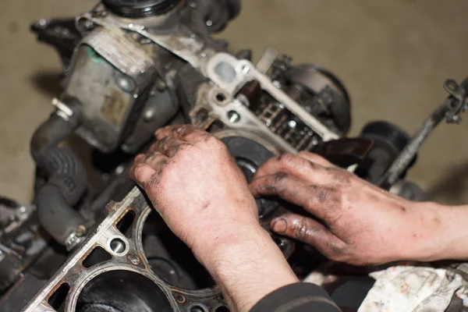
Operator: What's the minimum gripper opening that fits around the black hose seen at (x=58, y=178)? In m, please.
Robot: 0.036 m.
